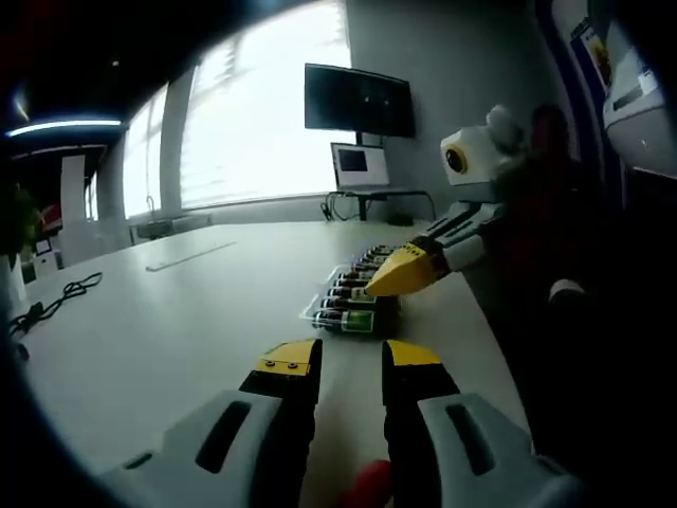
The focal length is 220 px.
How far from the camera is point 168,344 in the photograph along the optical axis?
171 millimetres

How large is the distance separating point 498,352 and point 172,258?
668mm

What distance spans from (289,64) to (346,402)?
6.922ft

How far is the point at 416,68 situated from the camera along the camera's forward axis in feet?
3.291

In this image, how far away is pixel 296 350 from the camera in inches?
3.89

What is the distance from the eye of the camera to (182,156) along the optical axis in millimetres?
1909

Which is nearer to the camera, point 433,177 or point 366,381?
point 366,381

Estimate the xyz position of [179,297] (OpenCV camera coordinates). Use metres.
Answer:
(-0.254, 0.071, 0.268)

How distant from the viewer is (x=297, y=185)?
156.2 cm

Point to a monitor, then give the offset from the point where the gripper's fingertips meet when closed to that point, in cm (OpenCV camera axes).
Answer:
(358,101), offset (6.6, -84.8, 87.7)

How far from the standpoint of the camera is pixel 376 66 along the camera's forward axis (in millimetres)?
1089

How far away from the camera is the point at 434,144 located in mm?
1093

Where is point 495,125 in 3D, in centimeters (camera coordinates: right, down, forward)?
(11.6, -9.8, 12.5)

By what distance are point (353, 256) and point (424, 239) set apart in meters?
0.263

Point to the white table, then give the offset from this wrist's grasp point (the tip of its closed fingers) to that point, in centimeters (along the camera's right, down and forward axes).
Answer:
(180, 319), offset (-20.6, 3.5, 9.2)

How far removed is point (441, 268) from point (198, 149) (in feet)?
8.382

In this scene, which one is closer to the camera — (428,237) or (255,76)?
(428,237)

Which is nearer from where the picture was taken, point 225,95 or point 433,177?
point 433,177

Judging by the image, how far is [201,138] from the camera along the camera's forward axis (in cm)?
176.7
